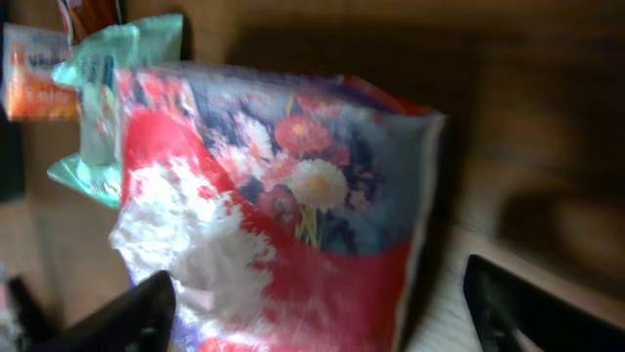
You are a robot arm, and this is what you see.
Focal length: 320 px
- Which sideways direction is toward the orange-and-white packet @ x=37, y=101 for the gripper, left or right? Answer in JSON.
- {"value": "left"}
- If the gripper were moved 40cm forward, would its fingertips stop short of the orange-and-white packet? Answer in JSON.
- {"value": false}
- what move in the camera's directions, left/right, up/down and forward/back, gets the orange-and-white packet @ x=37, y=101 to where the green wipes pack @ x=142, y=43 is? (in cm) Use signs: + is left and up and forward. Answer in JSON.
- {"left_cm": -13, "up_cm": 1, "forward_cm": -9}
